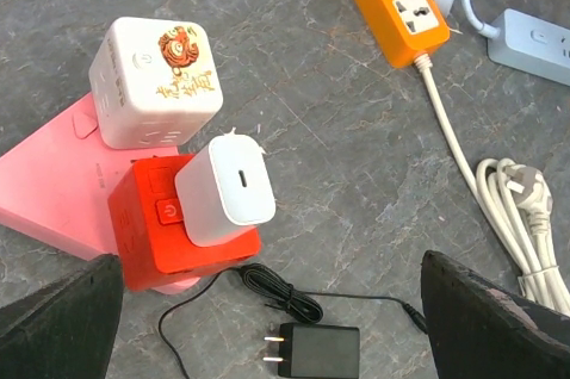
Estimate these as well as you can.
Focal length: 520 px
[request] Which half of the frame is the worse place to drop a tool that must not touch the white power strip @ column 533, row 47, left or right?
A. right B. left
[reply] A
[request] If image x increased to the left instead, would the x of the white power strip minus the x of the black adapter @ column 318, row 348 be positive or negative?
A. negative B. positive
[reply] A
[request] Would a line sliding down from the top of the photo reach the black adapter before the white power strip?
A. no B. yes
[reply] A
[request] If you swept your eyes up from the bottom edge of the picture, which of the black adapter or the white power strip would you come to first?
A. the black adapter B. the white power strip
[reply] A
